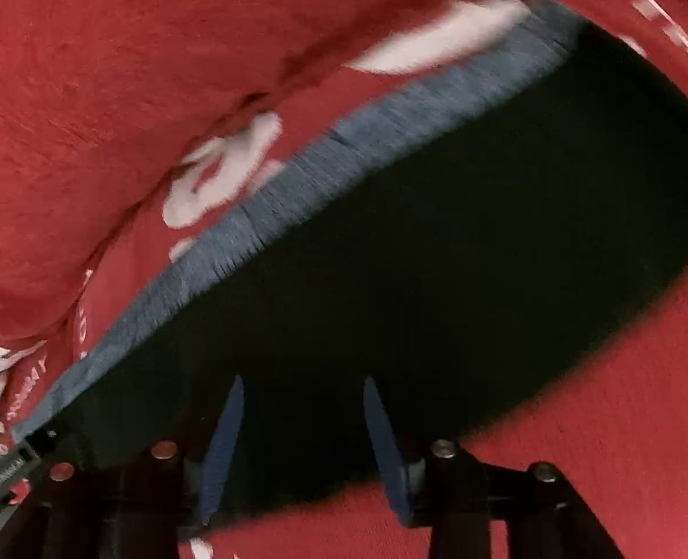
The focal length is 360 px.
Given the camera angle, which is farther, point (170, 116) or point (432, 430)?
point (170, 116)

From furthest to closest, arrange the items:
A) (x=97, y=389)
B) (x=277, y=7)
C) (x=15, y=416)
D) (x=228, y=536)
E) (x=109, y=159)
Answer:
(x=15, y=416)
(x=97, y=389)
(x=109, y=159)
(x=228, y=536)
(x=277, y=7)

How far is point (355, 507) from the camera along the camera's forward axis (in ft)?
0.476

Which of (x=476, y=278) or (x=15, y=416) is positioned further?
(x=15, y=416)

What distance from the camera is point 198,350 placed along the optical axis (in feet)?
0.641

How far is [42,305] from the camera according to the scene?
0.316m

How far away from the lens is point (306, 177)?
175mm

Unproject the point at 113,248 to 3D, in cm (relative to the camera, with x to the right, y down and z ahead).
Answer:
(-23.1, -3.3, 30.3)

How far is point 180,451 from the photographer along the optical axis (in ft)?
0.244

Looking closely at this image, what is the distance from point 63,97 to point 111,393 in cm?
22.9

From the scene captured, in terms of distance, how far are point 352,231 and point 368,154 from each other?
3.8 centimetres

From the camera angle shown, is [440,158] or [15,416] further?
[15,416]

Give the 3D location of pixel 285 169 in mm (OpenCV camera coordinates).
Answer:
(-30, -58, 180)

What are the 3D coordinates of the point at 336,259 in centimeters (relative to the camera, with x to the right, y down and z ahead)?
(-0.4, -0.9, 16.7)

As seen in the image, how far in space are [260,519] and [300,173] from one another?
0.193m

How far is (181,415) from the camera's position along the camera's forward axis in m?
0.195

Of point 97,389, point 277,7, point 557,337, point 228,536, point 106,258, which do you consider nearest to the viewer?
point 557,337

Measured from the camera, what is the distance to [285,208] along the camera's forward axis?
184 mm

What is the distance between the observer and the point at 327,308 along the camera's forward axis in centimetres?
16.4

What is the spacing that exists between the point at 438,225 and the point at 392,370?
0.065 meters

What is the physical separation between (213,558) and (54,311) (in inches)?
13.65

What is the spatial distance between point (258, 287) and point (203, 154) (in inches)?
5.56

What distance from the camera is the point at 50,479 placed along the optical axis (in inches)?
2.10
